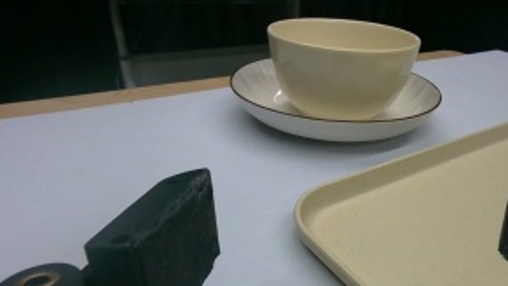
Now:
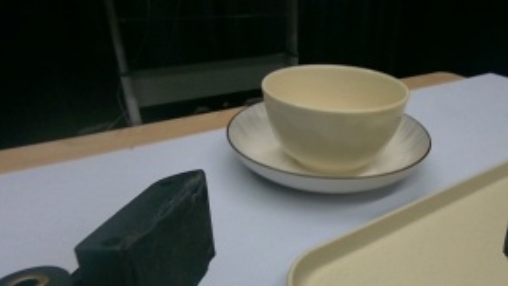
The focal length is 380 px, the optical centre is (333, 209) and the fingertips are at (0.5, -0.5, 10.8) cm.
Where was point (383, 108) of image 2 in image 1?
[393, 50]
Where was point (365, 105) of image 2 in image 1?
[375, 47]
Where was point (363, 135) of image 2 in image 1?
[374, 79]
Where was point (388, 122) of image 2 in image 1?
[399, 68]
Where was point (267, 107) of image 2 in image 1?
[272, 56]
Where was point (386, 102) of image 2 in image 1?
[396, 45]
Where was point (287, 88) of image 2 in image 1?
[293, 33]
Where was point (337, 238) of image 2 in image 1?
[345, 177]
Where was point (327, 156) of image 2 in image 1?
[335, 103]
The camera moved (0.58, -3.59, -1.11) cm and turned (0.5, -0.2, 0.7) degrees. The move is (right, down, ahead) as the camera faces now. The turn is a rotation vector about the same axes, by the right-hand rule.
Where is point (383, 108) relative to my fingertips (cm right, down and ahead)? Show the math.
Same point in image 1: (393, 50)
Lens distortion: small
Without the rotation = (393, 50) rotated by (-0.5, 0.2, -0.7) degrees = (392, 53)
Disparity in y = 53 - 108 = -55 px
Pixels from centre = 53 - 209 = -156 px
Depth = (focal length * move down - pixels from centre * move ahead) / disparity = (380 * (-3.59) - (-156) * (-1.11)) / (-55) = (-1364.2 - 173.16) / (-55) = -1537.36 / (-55) = 28.0 cm
Right of the camera = (x - centre x) * depth / focal length = (383 - 333) * 28.0 / 380 = 3.7 cm
Down from the camera = (y - centre y) * depth / focal length = (108 - 209) * 28.0 / 380 = -7.4 cm
Offset = (right, down, depth) - fingertips = (3.7, -7.4, 28.0) - (0.5, -0.5, 10.8) = (3.2, -6.9, 17.2) cm
Between the fingers? no
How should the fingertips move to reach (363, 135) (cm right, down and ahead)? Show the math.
Same point in image 1: (374, 79)
Lens distortion: small
Without the rotation = (374, 79) rotated by (-0.5, 0.2, -0.7) degrees = (374, 82)
Disparity in y = 82 - 135 = -53 px
Pixels from centre = 82 - 209 = -127 px
Depth = (focal length * move down - pixels from centre * move ahead) / disparity = (380 * (-3.59) - (-127) * (-1.11)) / (-53) = (-1364.2 - 140.97) / (-53) = -1505.17 / (-53) = 28.4 cm
Right of the camera = (x - centre x) * depth / focal length = (363 - 333) * 28.4 / 380 = 2.2 cm
Down from the camera = (y - centre y) * depth / focal length = (135 - 209) * 28.4 / 380 = -5.5 cm
Offset = (right, down, depth) - fingertips = (2.2, -5.5, 28.4) - (0.5, -0.5, 10.8) = (1.7, -5.0, 17.6) cm
Between the fingers? no
